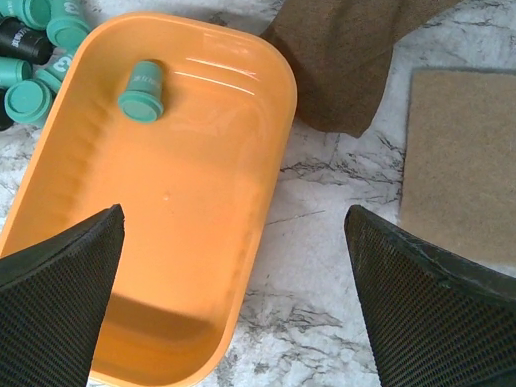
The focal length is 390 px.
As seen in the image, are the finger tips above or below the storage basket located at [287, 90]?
below

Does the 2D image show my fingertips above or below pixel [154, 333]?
above

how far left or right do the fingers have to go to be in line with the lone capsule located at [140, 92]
7.2 centimetres to the left

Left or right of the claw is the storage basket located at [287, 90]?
right

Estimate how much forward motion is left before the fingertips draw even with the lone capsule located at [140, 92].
16.0 centimetres

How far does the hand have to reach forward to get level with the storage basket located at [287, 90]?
13.3 centimetres

